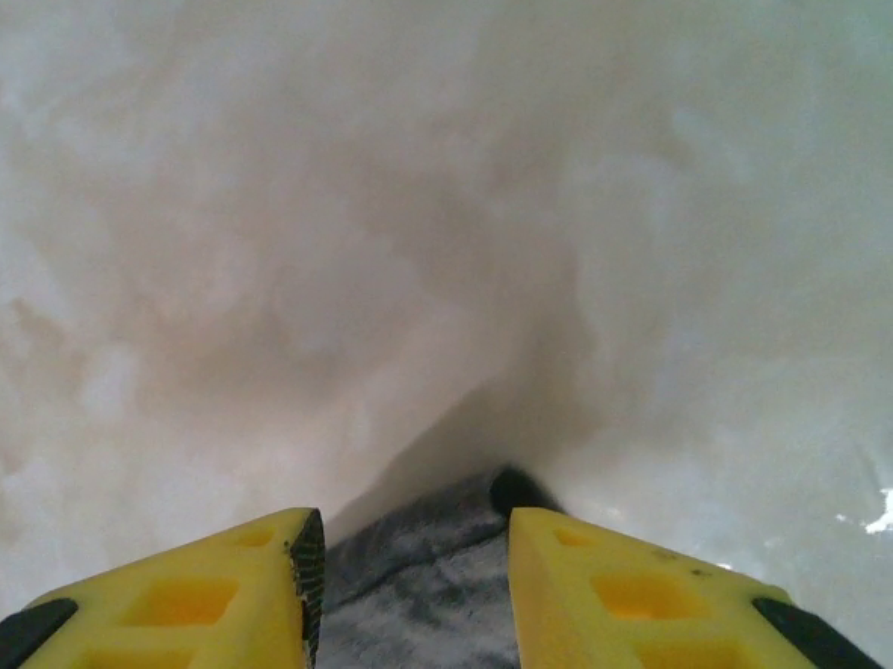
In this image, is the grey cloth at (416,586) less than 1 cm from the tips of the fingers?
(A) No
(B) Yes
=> (A)
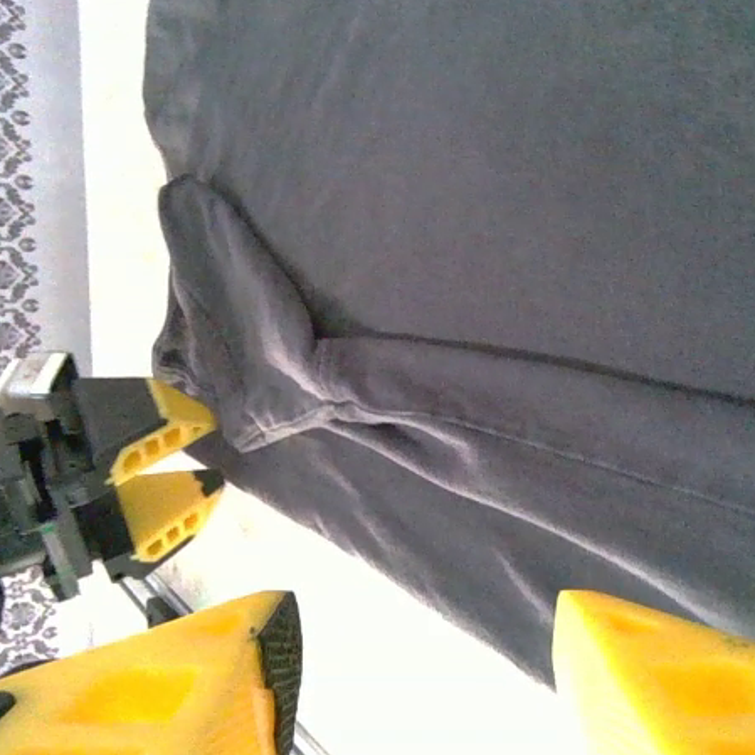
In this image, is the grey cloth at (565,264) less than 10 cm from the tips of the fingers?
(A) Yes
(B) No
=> (B)
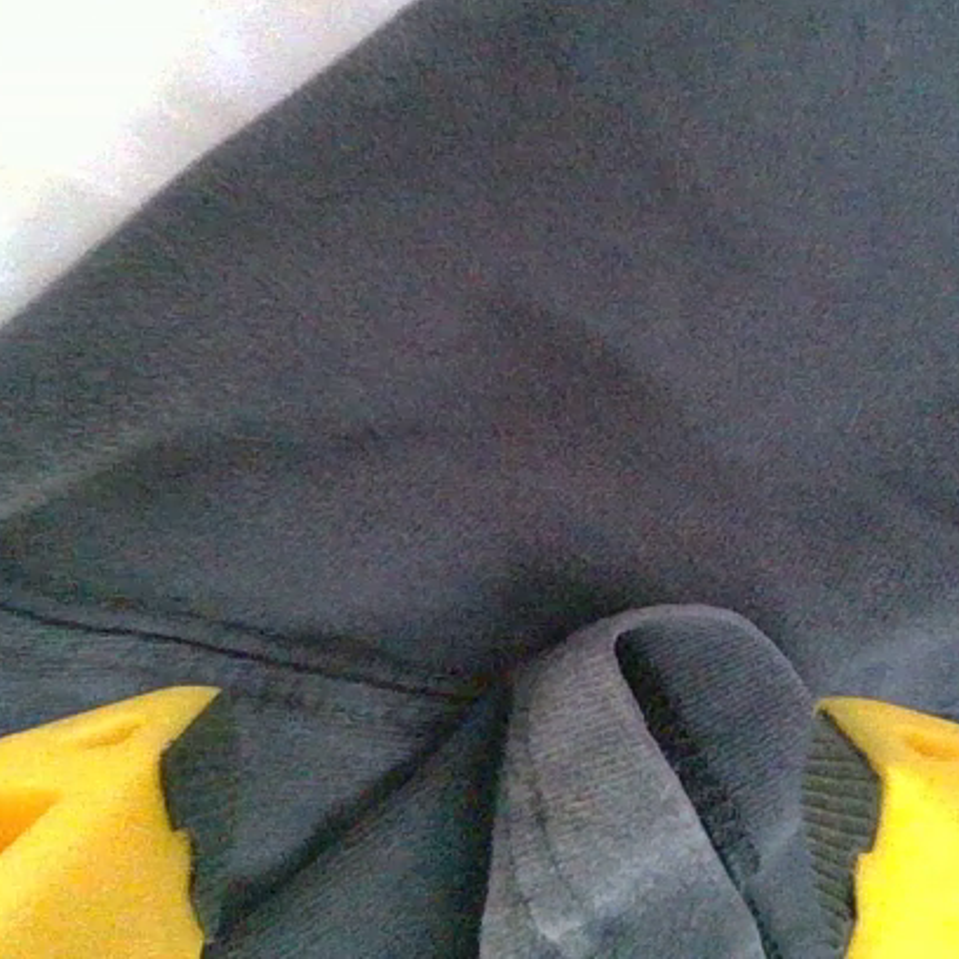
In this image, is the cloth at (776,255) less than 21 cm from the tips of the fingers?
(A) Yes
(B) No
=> (A)
